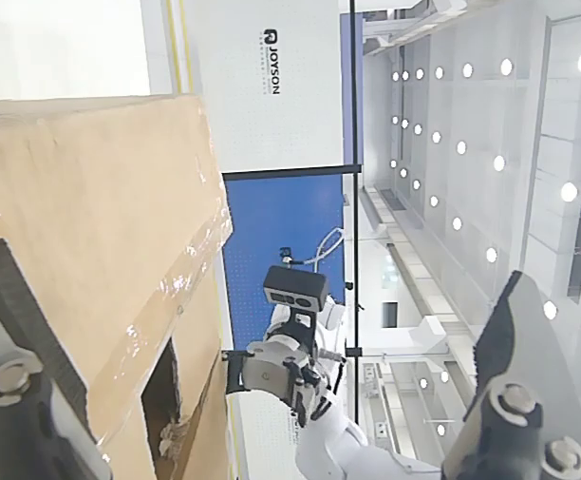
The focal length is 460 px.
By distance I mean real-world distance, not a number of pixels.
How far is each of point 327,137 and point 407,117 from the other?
157.33 inches

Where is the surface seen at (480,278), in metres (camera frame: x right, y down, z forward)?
(2.589, 0.530, 6.216)

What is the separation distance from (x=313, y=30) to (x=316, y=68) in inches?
8.70

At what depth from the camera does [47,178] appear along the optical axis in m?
0.140

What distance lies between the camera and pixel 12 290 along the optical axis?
9.3 centimetres

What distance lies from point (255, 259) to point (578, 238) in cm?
355.8

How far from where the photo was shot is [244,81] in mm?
2936

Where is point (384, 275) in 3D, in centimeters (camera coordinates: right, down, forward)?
(132.4, 50.0, 648.0)

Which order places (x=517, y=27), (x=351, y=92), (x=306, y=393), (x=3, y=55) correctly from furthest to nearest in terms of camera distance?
1. (x=517, y=27)
2. (x=351, y=92)
3. (x=306, y=393)
4. (x=3, y=55)

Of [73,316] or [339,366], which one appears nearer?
[73,316]

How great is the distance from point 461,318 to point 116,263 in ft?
22.099

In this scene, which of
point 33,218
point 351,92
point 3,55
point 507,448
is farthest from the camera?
point 351,92

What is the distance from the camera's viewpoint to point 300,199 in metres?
3.210

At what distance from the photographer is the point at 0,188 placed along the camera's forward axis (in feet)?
0.383

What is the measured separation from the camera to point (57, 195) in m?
0.144

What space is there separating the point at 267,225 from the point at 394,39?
420.6cm

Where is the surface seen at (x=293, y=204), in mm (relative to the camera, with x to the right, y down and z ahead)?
(22, -246, 3225)

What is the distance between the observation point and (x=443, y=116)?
654.2 centimetres

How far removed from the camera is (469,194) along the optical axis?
20.835 ft

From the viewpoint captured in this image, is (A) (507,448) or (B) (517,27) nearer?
(A) (507,448)

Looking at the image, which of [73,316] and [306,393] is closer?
[73,316]

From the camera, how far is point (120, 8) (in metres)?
0.585

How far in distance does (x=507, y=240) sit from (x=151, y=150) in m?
6.146
